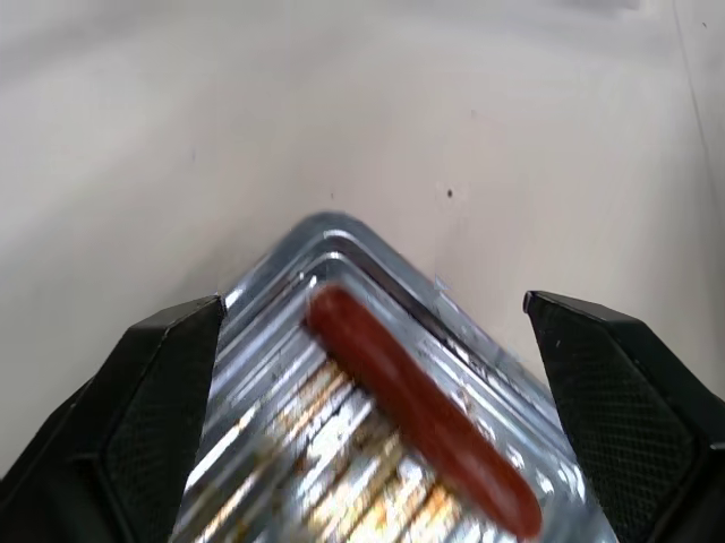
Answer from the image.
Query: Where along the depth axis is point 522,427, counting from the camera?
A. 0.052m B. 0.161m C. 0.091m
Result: B. 0.161m
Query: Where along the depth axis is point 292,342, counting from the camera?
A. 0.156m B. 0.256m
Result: A. 0.156m
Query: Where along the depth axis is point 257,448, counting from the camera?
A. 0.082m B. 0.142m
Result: B. 0.142m
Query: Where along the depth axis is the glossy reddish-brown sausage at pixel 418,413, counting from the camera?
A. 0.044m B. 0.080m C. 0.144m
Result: C. 0.144m
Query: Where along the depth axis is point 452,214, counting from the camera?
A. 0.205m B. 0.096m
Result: A. 0.205m
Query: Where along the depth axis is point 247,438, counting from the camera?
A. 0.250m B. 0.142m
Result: B. 0.142m
